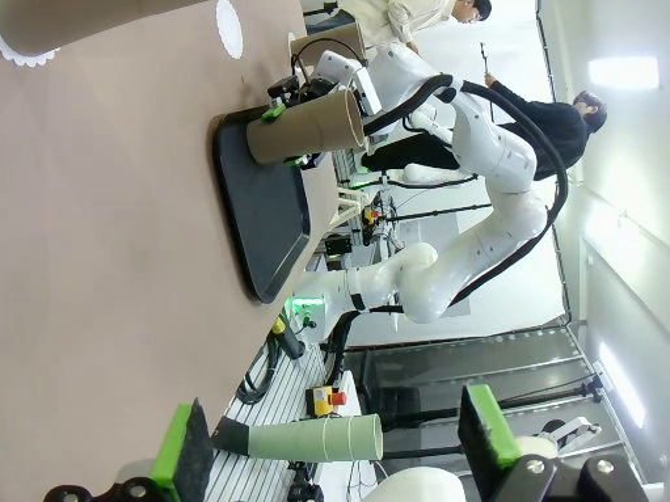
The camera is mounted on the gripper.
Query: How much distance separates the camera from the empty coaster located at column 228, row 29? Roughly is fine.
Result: 67 cm
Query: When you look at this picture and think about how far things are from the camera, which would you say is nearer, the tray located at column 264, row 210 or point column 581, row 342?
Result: the tray located at column 264, row 210
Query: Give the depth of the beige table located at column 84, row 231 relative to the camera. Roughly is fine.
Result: 31 cm
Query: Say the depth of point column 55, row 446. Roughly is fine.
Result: 25 cm
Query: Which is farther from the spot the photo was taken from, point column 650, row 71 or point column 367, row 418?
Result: point column 650, row 71
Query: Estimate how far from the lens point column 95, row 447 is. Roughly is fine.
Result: 28 cm
